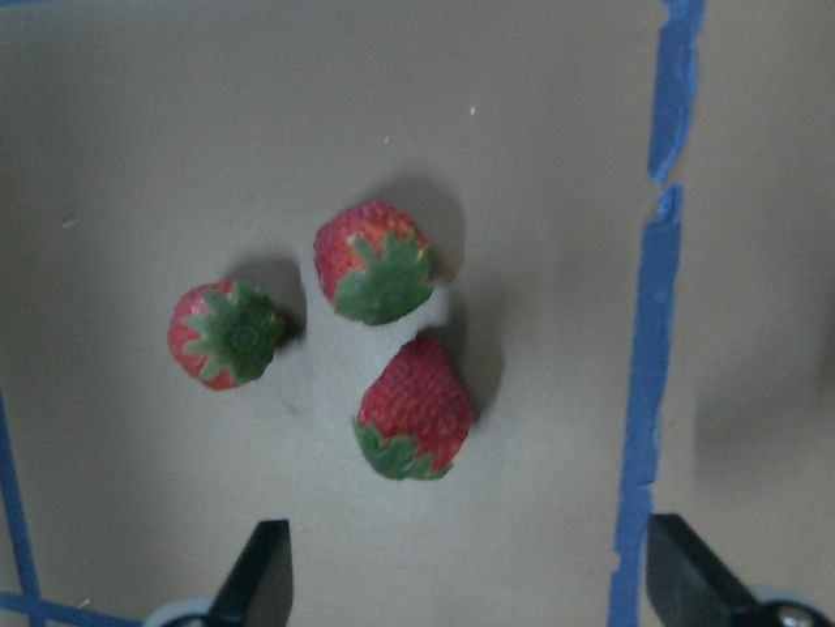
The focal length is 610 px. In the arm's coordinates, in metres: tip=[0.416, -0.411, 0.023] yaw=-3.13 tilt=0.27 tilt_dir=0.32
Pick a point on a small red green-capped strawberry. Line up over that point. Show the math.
Small red green-capped strawberry: at (372, 251)
Spot straight below the gripper: (484, 480)
Error right in the image ≈ -0.023 m
Error up in the image ≈ 0.074 m
Image right, in the arm's axes = (cos(yaw), sin(yaw)) = (cos(-3.13), sin(-3.13)) = (-1.000, -0.012)
Image up, in the arm's axes = (-sin(yaw), cos(yaw)) = (0.012, -1.000)
Move = error right * image right + error up * image up = -0.023 * (-1.000, -0.012) + 0.074 * (0.012, -1.000) = (0.024, -0.074) m
New position = tip + move = (0.416, -0.411) + (0.024, -0.074) = (0.440, -0.485) m
Distance to move = sqrt(0.024^2 + (-0.074)^2) = 0.078 m
Lined up before moving (within 0.02 m)? 0.078 >= 0.02, so no
